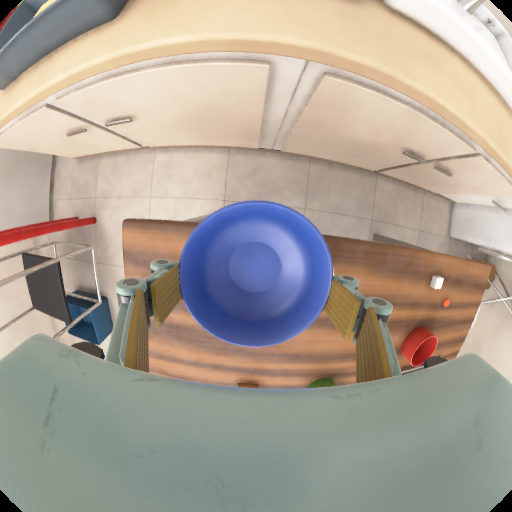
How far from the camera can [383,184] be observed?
1.09 meters

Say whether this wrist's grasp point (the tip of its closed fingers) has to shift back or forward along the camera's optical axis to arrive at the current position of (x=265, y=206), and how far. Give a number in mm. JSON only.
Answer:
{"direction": "back", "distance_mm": 44}

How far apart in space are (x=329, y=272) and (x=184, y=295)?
12.3cm

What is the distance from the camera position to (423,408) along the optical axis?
2.0cm

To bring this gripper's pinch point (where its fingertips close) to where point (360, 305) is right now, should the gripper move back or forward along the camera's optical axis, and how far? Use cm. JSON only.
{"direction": "back", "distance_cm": 6.4}

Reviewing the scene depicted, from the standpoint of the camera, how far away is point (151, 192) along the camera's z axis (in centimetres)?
108.2

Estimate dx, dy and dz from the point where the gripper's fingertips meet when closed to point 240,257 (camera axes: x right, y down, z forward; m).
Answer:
(-0.014, -0.021, 0.007)

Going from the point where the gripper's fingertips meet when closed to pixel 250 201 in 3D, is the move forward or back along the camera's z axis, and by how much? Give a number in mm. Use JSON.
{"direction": "back", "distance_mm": 47}

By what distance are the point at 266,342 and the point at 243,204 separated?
0.12 metres

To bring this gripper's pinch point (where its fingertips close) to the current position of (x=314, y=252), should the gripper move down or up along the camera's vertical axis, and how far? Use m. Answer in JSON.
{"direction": "up", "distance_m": 0.025}

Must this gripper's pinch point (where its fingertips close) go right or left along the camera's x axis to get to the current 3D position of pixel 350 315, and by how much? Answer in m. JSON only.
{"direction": "right", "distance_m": 0.066}

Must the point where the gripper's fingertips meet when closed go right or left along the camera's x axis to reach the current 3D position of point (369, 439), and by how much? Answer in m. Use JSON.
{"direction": "right", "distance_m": 0.017}

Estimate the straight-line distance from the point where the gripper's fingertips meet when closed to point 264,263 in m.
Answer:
0.02

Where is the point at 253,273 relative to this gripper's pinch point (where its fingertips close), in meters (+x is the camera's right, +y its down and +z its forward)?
(-0.001, -0.004, 0.011)

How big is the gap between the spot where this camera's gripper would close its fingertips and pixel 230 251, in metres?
0.04

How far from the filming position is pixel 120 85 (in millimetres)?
311

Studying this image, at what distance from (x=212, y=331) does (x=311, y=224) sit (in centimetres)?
12.5

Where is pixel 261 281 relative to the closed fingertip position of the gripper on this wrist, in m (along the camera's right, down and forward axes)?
(0.007, 0.004, 0.014)

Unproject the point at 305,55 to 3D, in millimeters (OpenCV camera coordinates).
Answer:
(78, -316, 215)

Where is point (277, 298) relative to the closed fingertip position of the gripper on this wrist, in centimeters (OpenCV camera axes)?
(2.3, 2.2, 1.2)
